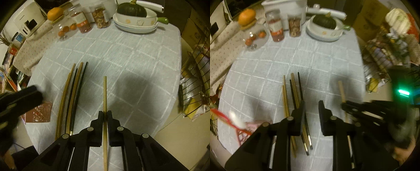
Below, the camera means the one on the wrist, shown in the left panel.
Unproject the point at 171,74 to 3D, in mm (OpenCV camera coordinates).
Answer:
(177, -49, 158)

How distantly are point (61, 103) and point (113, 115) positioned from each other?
15.6 centimetres

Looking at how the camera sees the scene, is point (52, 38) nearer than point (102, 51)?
No

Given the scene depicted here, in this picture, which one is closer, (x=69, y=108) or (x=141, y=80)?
(x=141, y=80)

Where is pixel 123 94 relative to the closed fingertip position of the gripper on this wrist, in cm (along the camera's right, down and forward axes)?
(3.9, -3.3, 5.4)

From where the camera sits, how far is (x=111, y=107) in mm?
182

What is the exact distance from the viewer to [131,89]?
18.0cm

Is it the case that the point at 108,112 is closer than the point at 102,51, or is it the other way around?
the point at 108,112

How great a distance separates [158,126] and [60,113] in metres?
0.259

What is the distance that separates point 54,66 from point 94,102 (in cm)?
23.9

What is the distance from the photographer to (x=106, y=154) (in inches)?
4.77

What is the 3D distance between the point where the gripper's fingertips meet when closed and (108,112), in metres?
0.016

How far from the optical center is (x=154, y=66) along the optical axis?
6.93 inches

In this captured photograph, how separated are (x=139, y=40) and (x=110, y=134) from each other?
0.270 meters

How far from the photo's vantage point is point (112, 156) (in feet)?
0.489

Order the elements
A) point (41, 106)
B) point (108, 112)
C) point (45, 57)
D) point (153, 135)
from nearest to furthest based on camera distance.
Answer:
point (108, 112), point (153, 135), point (41, 106), point (45, 57)

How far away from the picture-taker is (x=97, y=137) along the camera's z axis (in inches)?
2.81

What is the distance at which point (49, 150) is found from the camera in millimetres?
42

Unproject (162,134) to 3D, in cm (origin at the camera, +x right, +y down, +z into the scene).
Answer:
(13.4, 9.7, 13.6)

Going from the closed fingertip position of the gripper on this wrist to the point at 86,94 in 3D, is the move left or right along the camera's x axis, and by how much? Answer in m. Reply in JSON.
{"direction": "left", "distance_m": 0.051}

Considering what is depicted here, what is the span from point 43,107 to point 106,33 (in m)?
0.339

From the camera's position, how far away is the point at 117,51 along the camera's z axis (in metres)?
0.214

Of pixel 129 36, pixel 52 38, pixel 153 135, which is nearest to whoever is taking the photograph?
pixel 153 135

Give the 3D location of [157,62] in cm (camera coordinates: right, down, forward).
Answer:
(14.3, -8.2, 17.6)

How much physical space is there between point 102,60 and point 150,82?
0.469 feet

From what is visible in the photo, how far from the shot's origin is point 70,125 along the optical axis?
19.0 centimetres

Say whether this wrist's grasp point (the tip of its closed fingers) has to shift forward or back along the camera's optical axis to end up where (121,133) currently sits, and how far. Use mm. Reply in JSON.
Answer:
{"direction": "back", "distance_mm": 57}
